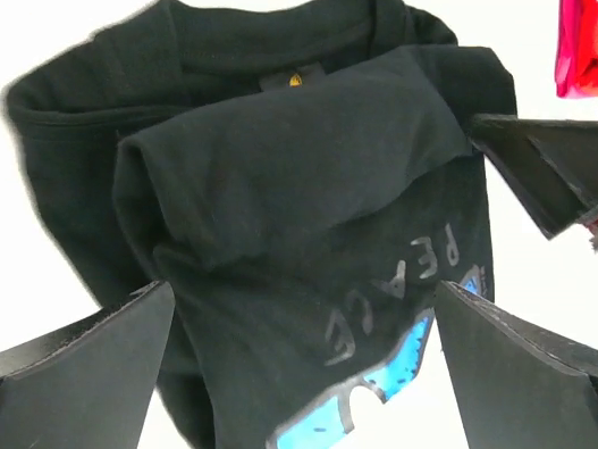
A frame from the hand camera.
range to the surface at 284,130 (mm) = 181
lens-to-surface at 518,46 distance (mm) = 425
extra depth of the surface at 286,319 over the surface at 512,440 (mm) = 121
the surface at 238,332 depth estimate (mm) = 195
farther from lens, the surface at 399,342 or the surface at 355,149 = surface at 399,342
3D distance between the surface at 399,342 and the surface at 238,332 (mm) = 112
